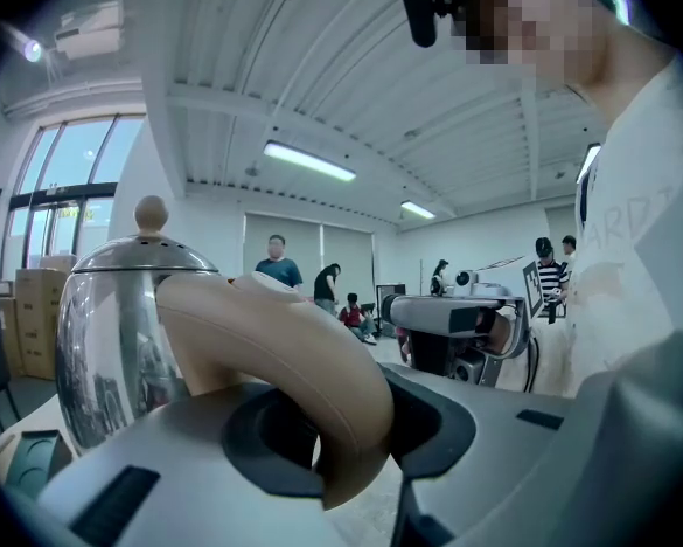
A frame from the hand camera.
lens-to-point (239, 257) distance: 2.94 metres
straight-line distance point (256, 185) to point (350, 173): 1.84 metres
point (346, 138) camera depth: 1.87 metres
measured depth of point (402, 150): 2.13 metres
